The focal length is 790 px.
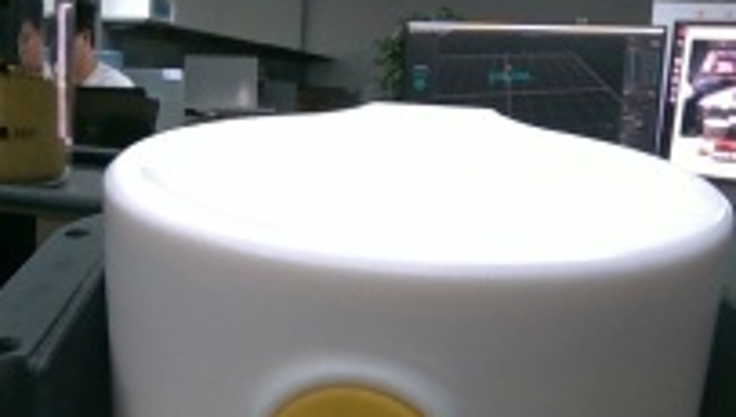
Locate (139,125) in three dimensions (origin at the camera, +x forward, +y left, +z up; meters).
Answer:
(1.989, 0.587, 0.214)

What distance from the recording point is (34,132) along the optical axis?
0.250m

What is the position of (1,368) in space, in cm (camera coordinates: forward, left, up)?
(6.5, 3.1, -1.4)

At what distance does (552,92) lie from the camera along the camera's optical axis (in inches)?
73.43

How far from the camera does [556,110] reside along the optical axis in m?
1.868

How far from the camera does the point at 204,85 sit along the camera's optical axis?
466.1 centimetres

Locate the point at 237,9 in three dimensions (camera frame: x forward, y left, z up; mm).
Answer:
(5671, 951, 1445)

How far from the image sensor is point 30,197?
215 millimetres

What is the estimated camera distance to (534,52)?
6.104ft

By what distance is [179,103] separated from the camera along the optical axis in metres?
4.791

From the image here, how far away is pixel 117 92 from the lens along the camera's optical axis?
1970 mm

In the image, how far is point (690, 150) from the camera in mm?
1783
